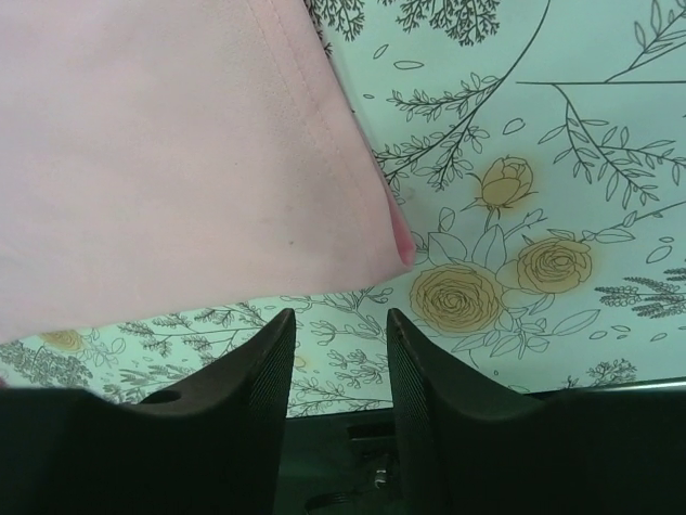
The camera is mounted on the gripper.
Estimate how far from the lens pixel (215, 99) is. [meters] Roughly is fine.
Around 0.16m.

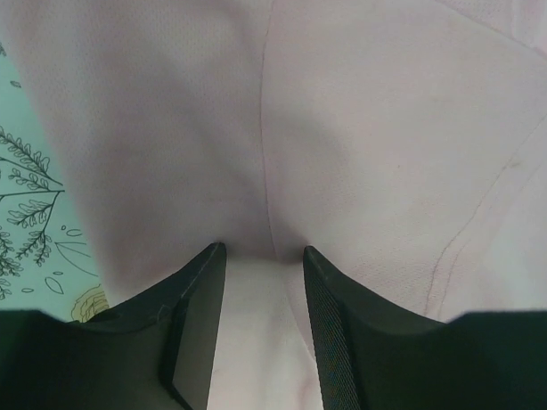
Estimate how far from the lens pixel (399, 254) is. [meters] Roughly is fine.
Around 0.16m.

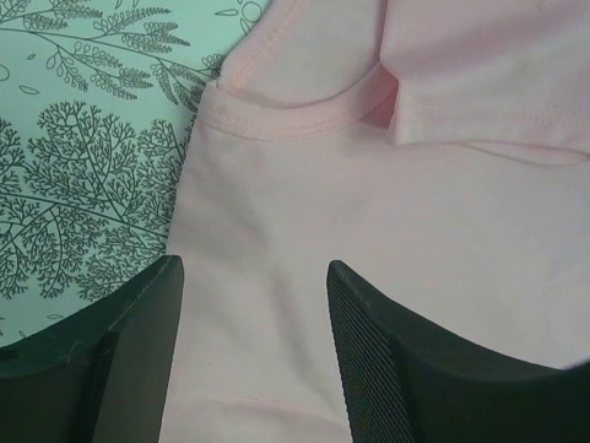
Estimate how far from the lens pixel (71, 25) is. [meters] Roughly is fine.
Around 0.17m.

